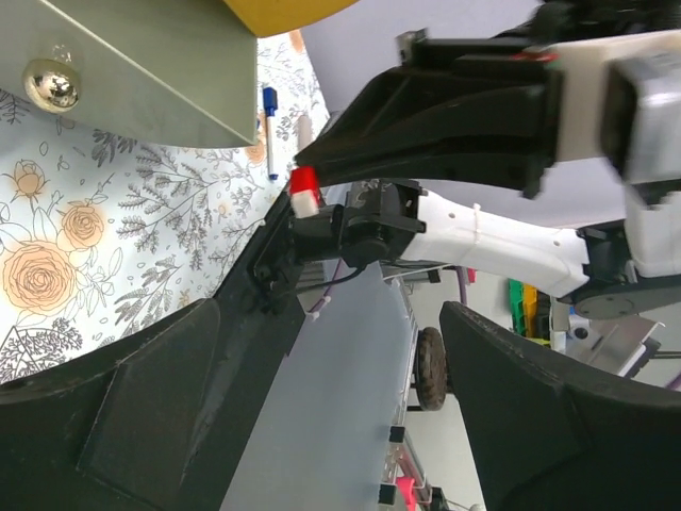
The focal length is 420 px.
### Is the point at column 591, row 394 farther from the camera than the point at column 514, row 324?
nope

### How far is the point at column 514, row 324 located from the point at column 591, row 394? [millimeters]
2908

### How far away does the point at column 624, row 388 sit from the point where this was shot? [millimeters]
72

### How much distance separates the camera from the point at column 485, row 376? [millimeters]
105

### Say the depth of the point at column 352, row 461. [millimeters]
598

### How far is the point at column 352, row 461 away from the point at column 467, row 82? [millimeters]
545

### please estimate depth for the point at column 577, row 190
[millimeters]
663

